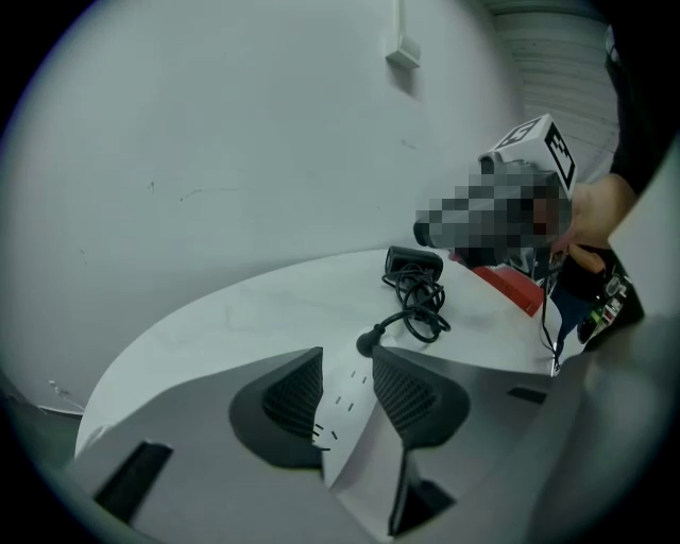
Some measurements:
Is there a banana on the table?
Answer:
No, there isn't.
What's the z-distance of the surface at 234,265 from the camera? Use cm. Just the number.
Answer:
30.9
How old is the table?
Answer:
The photo can't show how old the table is.
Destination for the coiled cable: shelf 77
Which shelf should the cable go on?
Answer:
The cable should go on shelf 77.
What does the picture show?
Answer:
A fisheye view past two dark ribbed gripper fingers shows a white table with a black device and coiled cable on it, while a person's hand holds another device with black-and-white markers at the right.
